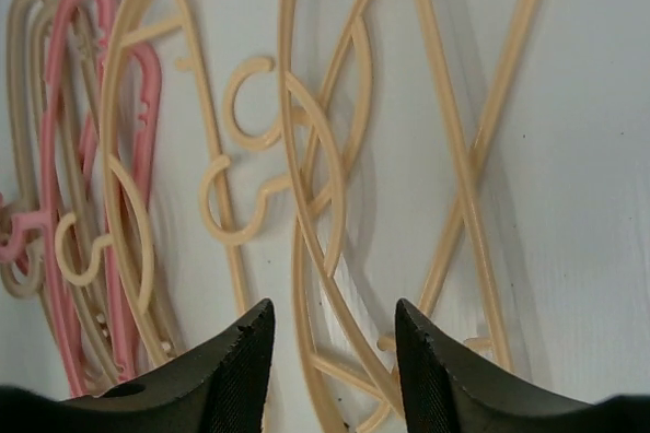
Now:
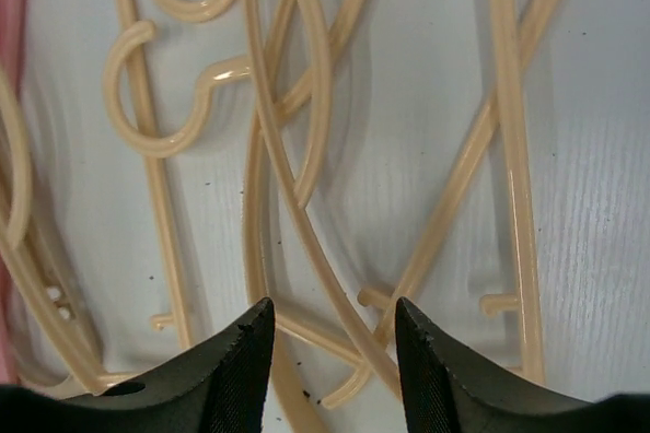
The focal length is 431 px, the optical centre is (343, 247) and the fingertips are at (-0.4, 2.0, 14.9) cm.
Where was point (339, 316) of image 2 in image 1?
[360, 356]
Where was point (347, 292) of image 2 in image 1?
[367, 337]
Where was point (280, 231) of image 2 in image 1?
[320, 294]
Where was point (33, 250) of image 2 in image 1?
[154, 316]
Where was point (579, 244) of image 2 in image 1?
[539, 294]
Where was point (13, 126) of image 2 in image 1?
[143, 228]
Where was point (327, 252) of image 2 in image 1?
[352, 308]
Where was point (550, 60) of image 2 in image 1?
[501, 160]
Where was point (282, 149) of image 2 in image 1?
[314, 235]
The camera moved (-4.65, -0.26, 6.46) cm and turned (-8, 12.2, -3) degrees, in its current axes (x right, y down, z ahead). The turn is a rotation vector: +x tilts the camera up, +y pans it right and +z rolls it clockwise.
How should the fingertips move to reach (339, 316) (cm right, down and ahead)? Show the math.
In image 1: (360, 356)
Lens distortion: small
Without the rotation = (360, 356) rotated by (8, -12.2, 3) degrees = (264, 293)
Disparity in x = 264 − 339 = -75 px
Pixels from centre = 264 − 343 = -79 px
Depth = (focal length × move right − pixels from centre × move ahead) / disparity = (431 × (-4.65) − (-79) × 6.46) / (-75) = (-2004.15 − (-510.34)) / (-75) = -1493.81 / (-75) = 19.9 cm
Right of the camera = (x − centre x) × depth / focal length = (339 − 343) × 19.9 / 431 = -0.2 cm
Down from the camera = (y − centre y) × depth / focal length = (316 − 247) × 19.9 / 431 = 3.2 cm
From the fingertips = (right, down, depth) − fingertips = (-0.2, 3.2, 19.9) − (-0.4, 2.0, 14.9) = (0.2, 1.2, 5.0) cm
Between the fingers? no
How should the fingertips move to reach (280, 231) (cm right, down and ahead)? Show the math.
In image 1: (320, 294)
Lens distortion: small
Without the rotation = (320, 294) rotated by (8, -12.2, 3) degrees = (225, 230)
Disparity in x = 225 − 280 = -55 px
Pixels from centre = 225 − 343 = -118 px
Depth = (focal length × move right − pixels from centre × move ahead) / disparity = (431 × (-4.65) − (-118) × 6.46) / (-55) = (-2004.15 − (-762.28)) / (-55) = -1241.87 / (-55) = 22.6 cm
Right of the camera = (x − centre x) × depth / focal length = (280 − 343) × 22.6 / 431 = -3.3 cm
Down from the camera = (y − centre y) × depth / focal length = (231 − 247) × 22.6 / 431 = -0.8 cm
From the fingertips = (right, down, depth) − fingertips = (-3.3, -0.8, 22.6) − (-0.4, 2.0, 14.9) = (-2.9, -2.8, 7.7) cm
Between the fingers? no
